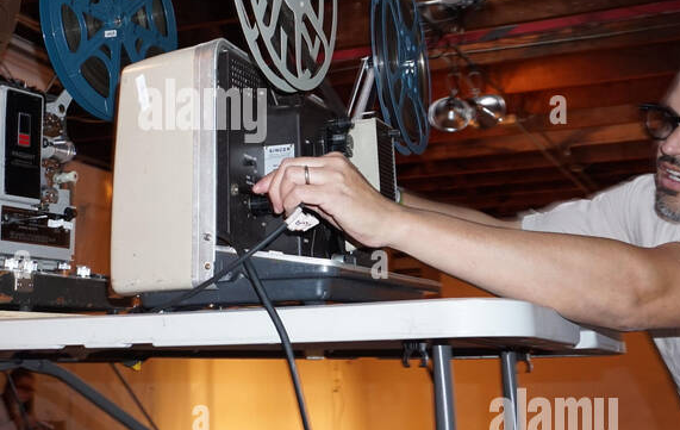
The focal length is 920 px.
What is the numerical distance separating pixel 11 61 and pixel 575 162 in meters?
5.12

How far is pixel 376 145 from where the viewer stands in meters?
1.76

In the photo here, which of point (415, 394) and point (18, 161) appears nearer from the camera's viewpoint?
point (18, 161)

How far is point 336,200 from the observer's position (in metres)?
1.33

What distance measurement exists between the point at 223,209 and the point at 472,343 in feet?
1.41

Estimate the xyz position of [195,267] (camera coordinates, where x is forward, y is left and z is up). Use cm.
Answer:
(144, 23, -8)

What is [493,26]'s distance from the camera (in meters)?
5.10

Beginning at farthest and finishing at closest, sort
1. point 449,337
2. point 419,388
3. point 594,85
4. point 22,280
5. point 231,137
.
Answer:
point 419,388
point 594,85
point 22,280
point 231,137
point 449,337

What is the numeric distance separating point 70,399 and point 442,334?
694 centimetres

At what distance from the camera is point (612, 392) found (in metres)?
11.7

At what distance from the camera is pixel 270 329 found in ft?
4.20

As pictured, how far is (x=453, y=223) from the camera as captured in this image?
1.27 m

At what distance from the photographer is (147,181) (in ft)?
4.97

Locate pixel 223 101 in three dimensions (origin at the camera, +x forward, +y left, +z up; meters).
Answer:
(1.51, 0.19, 0.19)

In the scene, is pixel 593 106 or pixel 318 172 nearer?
pixel 318 172

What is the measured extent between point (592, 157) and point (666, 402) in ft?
15.5

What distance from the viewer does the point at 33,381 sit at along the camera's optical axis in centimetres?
638

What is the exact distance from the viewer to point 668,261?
53.8 inches

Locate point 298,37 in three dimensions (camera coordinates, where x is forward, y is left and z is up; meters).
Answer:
(1.71, 0.08, 0.33)

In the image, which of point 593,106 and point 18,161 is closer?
point 18,161

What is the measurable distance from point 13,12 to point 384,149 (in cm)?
106

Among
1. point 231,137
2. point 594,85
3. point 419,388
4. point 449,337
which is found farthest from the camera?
point 419,388

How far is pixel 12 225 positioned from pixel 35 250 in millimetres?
96
